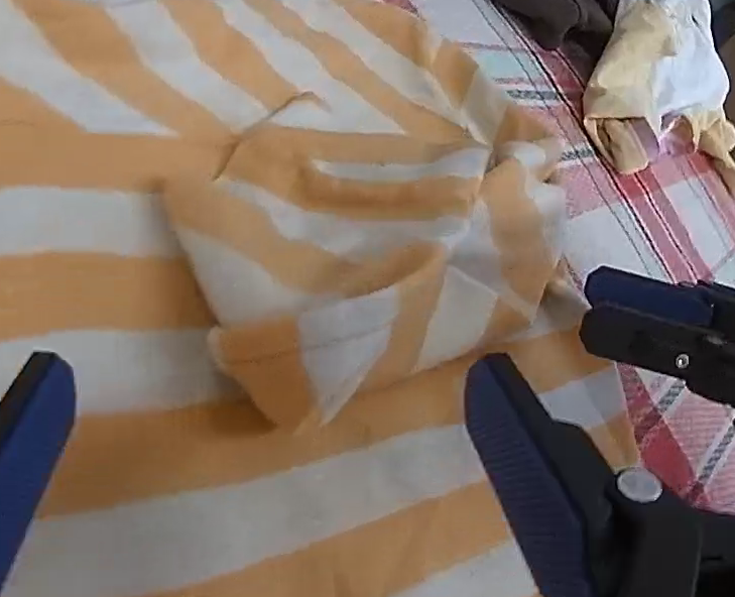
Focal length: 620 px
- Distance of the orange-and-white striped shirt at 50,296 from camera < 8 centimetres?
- no
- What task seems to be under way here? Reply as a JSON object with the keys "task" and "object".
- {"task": "folding or arranging clothes", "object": "striped garment"}
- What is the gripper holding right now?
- Nothing that can be seen
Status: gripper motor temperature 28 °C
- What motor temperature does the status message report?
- 28 °C
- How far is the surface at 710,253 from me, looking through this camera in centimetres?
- about 44.5 centimetres
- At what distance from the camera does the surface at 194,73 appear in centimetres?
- about 21.3 centimetres
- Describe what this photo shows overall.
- A striped orange and white garment, with its sleeve folded over, fills most of the view. It lies on a red and white plaid cloth, with other crumpled fabric items at the top right. Dark gripper fingers with blue pads reach in from the left, bottom and right edges.
